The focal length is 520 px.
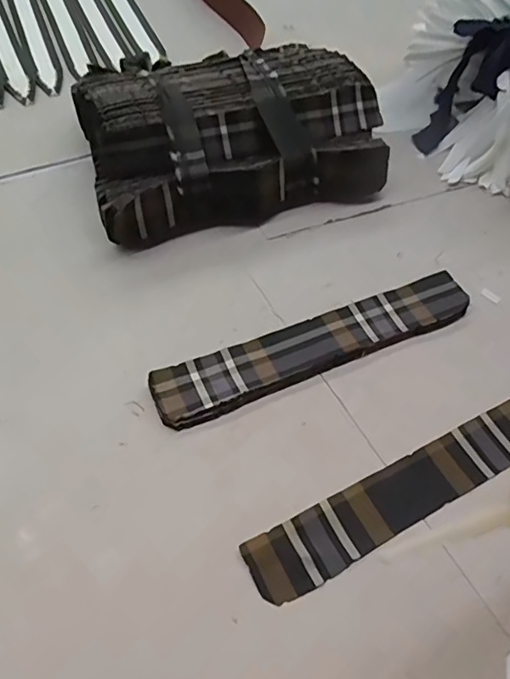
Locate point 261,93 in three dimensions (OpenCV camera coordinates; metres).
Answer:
(0.006, -0.223, 0.474)

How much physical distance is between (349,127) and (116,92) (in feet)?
0.713

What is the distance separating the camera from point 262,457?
35.1cm

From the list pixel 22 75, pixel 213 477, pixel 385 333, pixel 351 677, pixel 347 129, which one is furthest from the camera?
pixel 22 75

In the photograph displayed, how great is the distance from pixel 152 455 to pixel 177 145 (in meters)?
0.261

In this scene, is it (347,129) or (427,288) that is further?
(347,129)

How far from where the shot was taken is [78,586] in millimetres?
307

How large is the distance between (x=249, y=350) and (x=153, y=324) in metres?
0.084

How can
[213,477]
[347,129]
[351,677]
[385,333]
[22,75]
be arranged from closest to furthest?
1. [351,677]
2. [213,477]
3. [385,333]
4. [347,129]
5. [22,75]

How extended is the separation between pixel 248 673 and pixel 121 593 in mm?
84

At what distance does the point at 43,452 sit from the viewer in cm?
35.1

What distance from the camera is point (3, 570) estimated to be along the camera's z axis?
1.018ft

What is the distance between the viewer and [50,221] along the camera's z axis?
464 mm

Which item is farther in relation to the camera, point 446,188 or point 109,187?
point 446,188

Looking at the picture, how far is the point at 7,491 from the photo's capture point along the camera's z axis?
1.105ft

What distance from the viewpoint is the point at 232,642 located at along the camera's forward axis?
0.287 metres

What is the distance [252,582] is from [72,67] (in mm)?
590

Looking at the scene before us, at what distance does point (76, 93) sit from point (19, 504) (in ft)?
1.192

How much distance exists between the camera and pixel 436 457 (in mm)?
359

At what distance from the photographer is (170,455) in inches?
13.75

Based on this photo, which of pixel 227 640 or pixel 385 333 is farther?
pixel 385 333

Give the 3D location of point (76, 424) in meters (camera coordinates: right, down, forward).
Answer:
(-0.124, 0.059, 0.362)

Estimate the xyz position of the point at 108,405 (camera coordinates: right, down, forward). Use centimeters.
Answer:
(-10.3, 4.6, 36.9)
